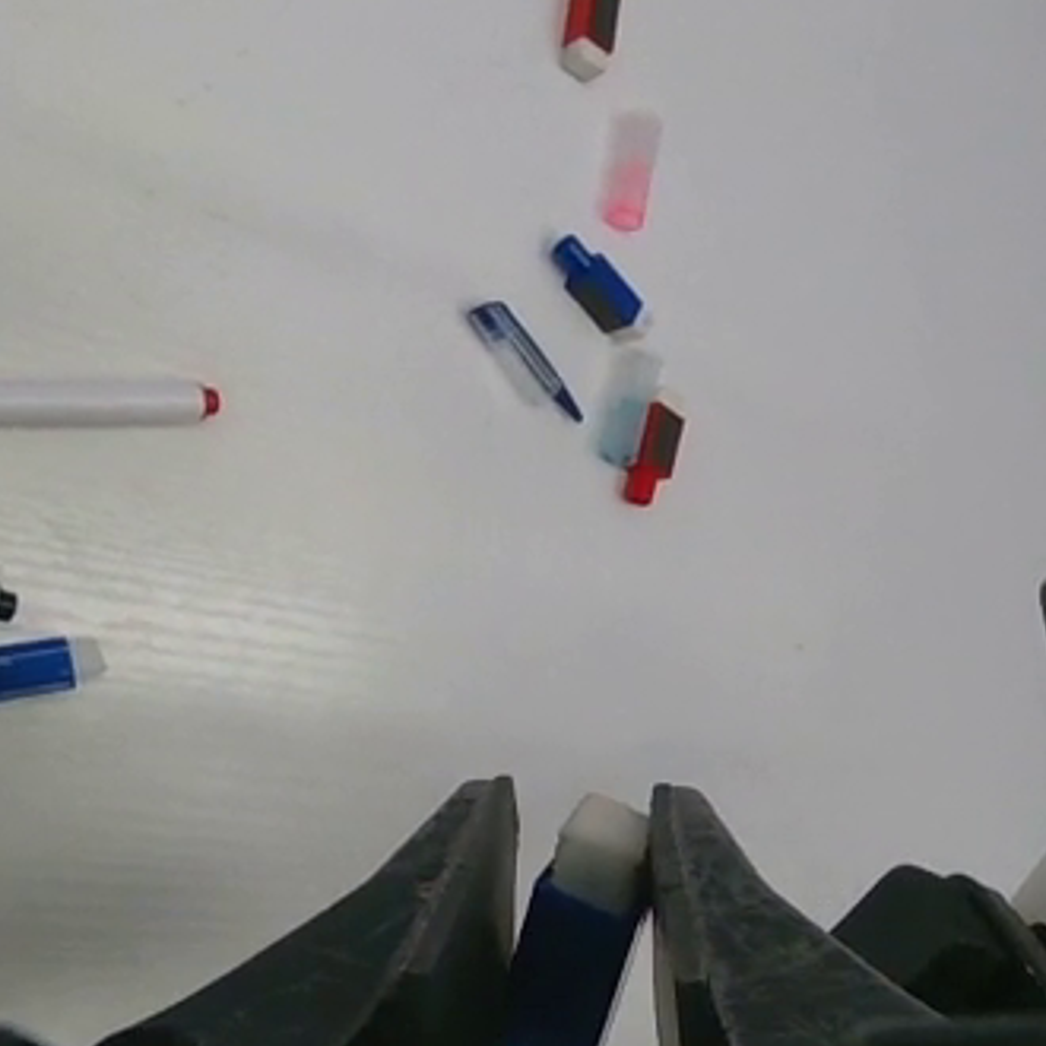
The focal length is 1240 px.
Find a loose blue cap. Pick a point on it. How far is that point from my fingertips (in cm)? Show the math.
Where the fingertips would meet: at (581, 809), depth ~ 14.9 cm
Loose blue cap: at (600, 283), depth ~ 39.4 cm
Ahead = object depth - fingertip depth = 39.4 - 14.9 = 24.5 cm
Right of the fingertips ~ -0.4 cm
Down from the fingertips ~ -14.0 cm
Straight-line distance = sqrt(ahead**2 + right**2 + down**2) = sqrt(24.5**2 + (-0.4)**2 + (-14.0)**2) = 28.2 cm
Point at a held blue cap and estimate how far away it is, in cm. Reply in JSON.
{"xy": [562, 990], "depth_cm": 13.8}
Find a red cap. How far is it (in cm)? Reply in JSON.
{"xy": [591, 7], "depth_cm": 39.5}
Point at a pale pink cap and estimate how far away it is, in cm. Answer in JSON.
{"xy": [626, 169], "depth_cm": 41.8}
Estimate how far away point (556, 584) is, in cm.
39.4
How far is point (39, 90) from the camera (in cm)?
28.2
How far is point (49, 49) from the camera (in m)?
0.283
